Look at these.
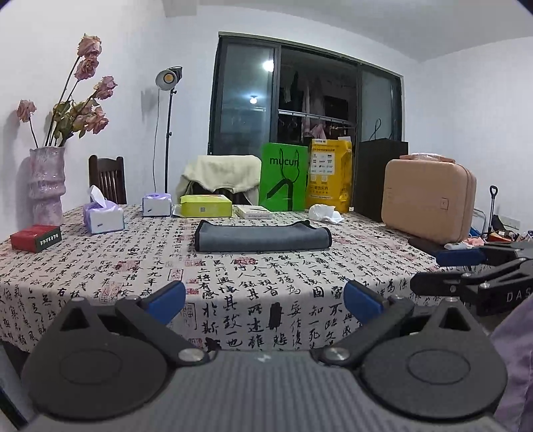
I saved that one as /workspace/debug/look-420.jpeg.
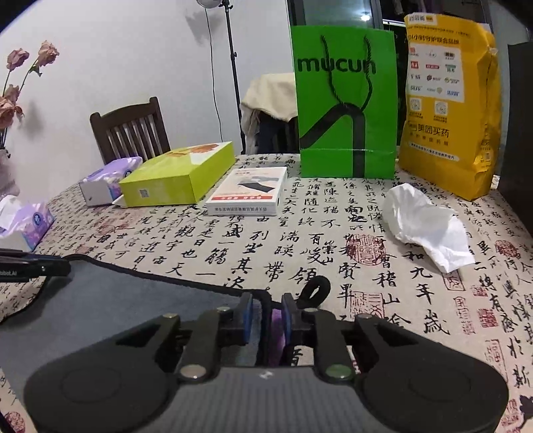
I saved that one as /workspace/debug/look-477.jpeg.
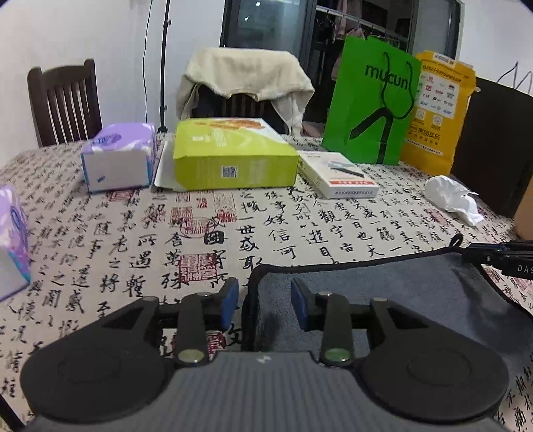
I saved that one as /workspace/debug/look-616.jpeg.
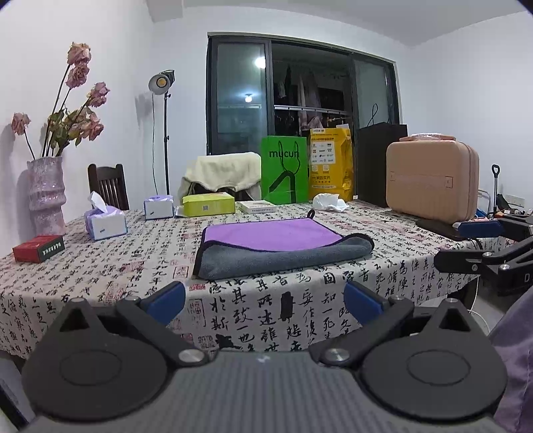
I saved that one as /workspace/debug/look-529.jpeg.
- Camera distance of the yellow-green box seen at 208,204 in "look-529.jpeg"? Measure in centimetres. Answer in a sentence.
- The distance from the camera to the yellow-green box seen at 208,204 in "look-529.jpeg" comes out to 80.0 cm.
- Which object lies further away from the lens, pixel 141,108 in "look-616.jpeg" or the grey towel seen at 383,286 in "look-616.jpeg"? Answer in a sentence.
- Of pixel 141,108 in "look-616.jpeg" and the grey towel seen at 383,286 in "look-616.jpeg", the camera is farther from pixel 141,108 in "look-616.jpeg".
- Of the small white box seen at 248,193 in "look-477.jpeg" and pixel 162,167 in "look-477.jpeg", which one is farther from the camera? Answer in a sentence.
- Of pixel 162,167 in "look-477.jpeg" and the small white box seen at 248,193 in "look-477.jpeg", the one sitting further away is pixel 162,167 in "look-477.jpeg".
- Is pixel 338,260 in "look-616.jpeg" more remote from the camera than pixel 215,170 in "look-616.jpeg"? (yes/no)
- no
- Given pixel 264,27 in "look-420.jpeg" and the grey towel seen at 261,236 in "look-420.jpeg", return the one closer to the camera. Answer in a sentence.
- Between pixel 264,27 in "look-420.jpeg" and the grey towel seen at 261,236 in "look-420.jpeg", the lens is nearest to the grey towel seen at 261,236 in "look-420.jpeg".
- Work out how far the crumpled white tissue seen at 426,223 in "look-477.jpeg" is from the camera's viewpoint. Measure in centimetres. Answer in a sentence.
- Relative to the camera, the crumpled white tissue seen at 426,223 in "look-477.jpeg" sits at a depth of 21.9 cm.
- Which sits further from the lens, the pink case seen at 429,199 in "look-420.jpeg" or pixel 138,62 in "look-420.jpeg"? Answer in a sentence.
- From the camera's viewpoint, the farther of pixel 138,62 in "look-420.jpeg" and the pink case seen at 429,199 in "look-420.jpeg" is pixel 138,62 in "look-420.jpeg".
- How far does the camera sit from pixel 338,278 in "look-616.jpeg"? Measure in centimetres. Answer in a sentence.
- Along the camera's viewing axis, pixel 338,278 in "look-616.jpeg" is 21.7 cm out.
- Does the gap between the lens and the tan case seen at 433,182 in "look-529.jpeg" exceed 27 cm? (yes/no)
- yes
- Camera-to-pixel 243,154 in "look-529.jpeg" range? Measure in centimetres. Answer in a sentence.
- Pixel 243,154 in "look-529.jpeg" sits 180.7 cm from the camera.
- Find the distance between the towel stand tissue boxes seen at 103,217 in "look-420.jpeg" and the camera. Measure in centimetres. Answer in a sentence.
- The distance between the lens and the towel stand tissue boxes seen at 103,217 in "look-420.jpeg" is 54.2 cm.
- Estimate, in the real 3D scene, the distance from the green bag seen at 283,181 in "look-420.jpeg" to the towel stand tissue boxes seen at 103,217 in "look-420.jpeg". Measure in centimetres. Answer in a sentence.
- A string stretched from the green bag seen at 283,181 in "look-420.jpeg" to the towel stand tissue boxes seen at 103,217 in "look-420.jpeg" would measure 67.9 cm.
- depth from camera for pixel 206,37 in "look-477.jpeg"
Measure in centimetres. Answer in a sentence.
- From the lens, pixel 206,37 in "look-477.jpeg" is about 126.7 cm away.
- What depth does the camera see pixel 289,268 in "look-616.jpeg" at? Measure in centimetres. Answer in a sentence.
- The z-distance from the camera to pixel 289,268 in "look-616.jpeg" is 22.0 cm.
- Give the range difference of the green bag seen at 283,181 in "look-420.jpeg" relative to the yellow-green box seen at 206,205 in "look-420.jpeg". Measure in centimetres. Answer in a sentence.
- The green bag seen at 283,181 in "look-420.jpeg" sits deeper in the scene than the yellow-green box seen at 206,205 in "look-420.jpeg", by 18.1 cm.
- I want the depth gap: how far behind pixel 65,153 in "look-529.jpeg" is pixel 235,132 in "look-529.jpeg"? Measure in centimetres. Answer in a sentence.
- Along the optical axis, pixel 235,132 in "look-529.jpeg" is offset behind pixel 65,153 in "look-529.jpeg" by 168.1 cm.
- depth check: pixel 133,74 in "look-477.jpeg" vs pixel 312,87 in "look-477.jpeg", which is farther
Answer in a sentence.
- Measured from the camera, the farther of pixel 133,74 in "look-477.jpeg" and pixel 312,87 in "look-477.jpeg" is pixel 133,74 in "look-477.jpeg".
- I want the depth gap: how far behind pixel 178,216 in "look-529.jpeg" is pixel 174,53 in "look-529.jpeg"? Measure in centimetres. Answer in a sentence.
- Along the optical axis, pixel 174,53 in "look-529.jpeg" is offset behind pixel 178,216 in "look-529.jpeg" by 113.2 cm.
